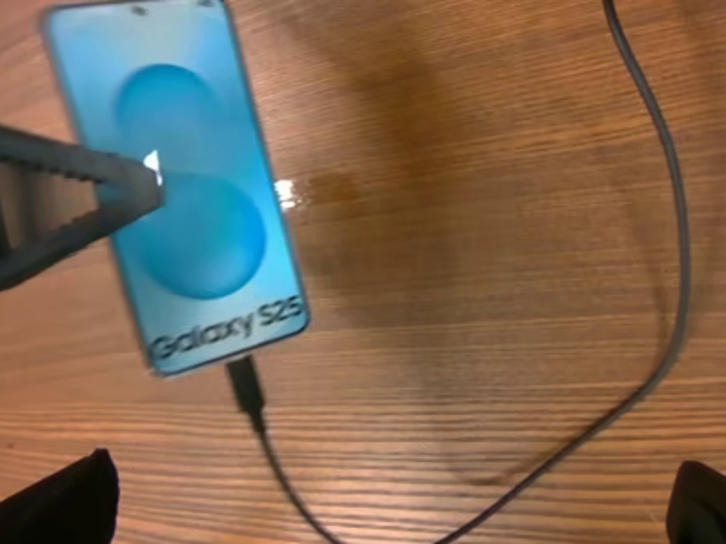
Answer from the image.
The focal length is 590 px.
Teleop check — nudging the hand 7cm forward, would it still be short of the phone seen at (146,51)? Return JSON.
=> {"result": true}
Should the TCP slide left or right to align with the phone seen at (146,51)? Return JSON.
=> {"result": "left"}
